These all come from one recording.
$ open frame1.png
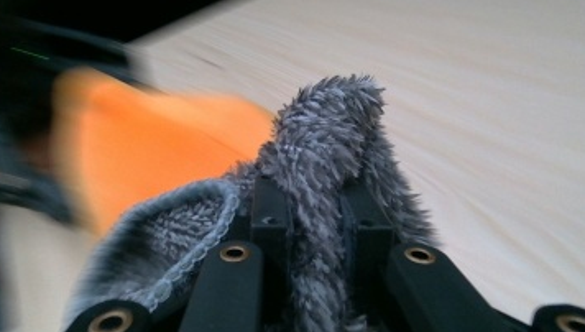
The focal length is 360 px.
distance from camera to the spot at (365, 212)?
7.8 centimeters
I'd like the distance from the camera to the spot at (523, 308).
17.0 centimeters
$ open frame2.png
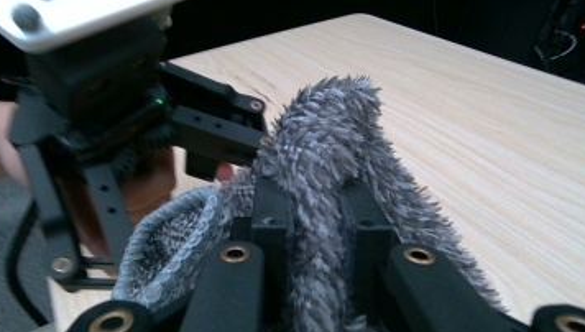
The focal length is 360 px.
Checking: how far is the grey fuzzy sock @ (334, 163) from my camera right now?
8.9 centimeters
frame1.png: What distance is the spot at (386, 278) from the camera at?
7.0 centimeters
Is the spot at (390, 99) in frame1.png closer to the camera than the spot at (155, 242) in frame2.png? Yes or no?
No
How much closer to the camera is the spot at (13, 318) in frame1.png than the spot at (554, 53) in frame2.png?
142.5 centimeters
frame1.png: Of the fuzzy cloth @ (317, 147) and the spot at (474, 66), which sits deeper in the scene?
The spot at (474, 66)
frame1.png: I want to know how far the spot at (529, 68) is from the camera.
30.7 centimeters
